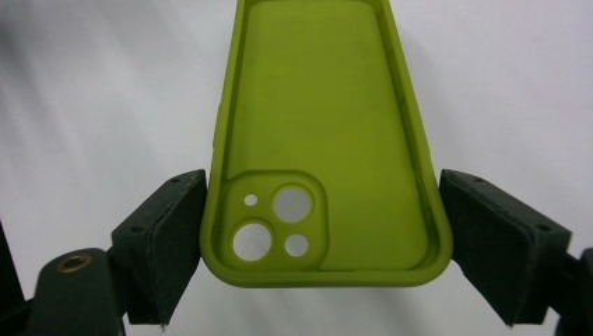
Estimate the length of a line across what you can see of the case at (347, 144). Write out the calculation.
Real span ≈ 6.7 cm
Edge pixels: (214, 144), (427, 144)
Apparent span = 427 - 214 = 213 px
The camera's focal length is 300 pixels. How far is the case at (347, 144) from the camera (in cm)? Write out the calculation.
Depth = focal length × real span / apparent span = 300 × 6.7 / 213 = 9.4 cm
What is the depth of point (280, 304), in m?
0.157
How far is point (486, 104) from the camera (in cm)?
18.8
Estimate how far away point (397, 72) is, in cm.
12.0
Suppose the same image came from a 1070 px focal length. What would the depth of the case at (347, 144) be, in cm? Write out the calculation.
Depth = focal length × real span / apparent span = 1070 × 6.7 / 213 = 33.7 cm
